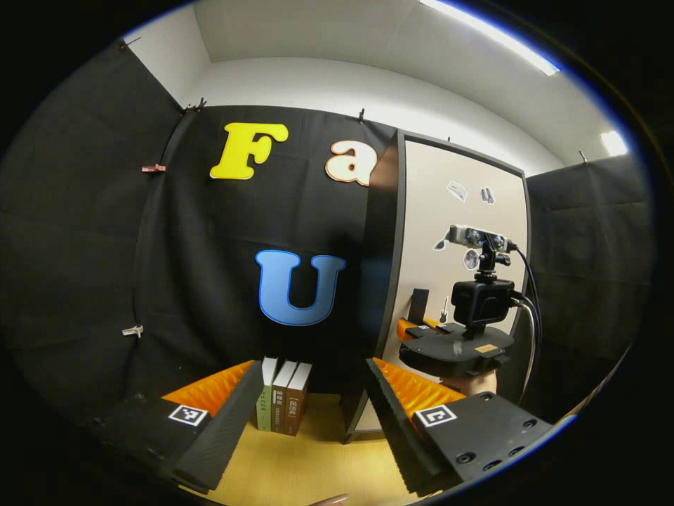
Estimate how far from the lens point (309,264) is. Measure in m. Digits only. -> 0.802
Say the depth of point (301,87). Measure in m. Digits only. -> 0.908
Please report the distance between the lens and point (279,192). Measure in m. Digits only. -> 0.805
Range to point (166,140) (m)? Digits only. -> 0.672
Which of the two, point (400,161) or point (212,315), is further from the camera? -> point (212,315)
Checking: how far is point (361,277) from my camera right now (m)? Digits only. -> 0.716
Can you measure point (400,161) to point (361,277) (m)? Digits only. -> 0.422
